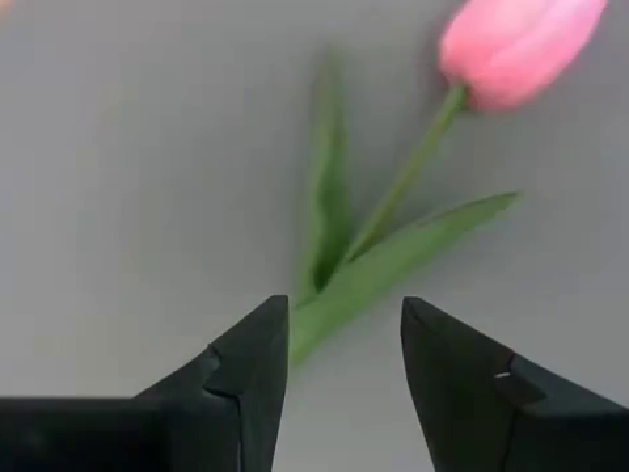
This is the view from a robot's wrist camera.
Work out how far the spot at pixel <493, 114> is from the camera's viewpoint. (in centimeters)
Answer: 13.4 cm
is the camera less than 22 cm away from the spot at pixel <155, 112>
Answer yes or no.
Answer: yes
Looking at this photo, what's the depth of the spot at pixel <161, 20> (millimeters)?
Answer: 118 mm
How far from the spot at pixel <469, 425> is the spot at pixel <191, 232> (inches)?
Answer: 4.0 in
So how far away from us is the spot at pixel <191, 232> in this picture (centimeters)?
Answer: 14.0 cm
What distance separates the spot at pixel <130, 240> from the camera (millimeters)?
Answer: 140 mm
